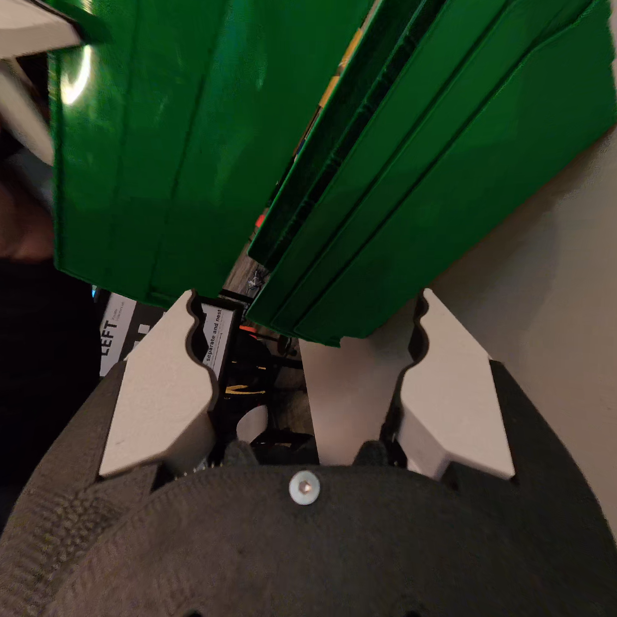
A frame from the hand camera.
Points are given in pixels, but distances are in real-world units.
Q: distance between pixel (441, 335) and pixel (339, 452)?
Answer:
Roughly 26.4 cm
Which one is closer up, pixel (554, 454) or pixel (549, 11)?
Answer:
Pixel (554, 454)
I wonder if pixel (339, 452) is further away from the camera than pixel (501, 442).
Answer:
Yes
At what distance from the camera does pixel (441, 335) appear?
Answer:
Roughly 9.4 cm
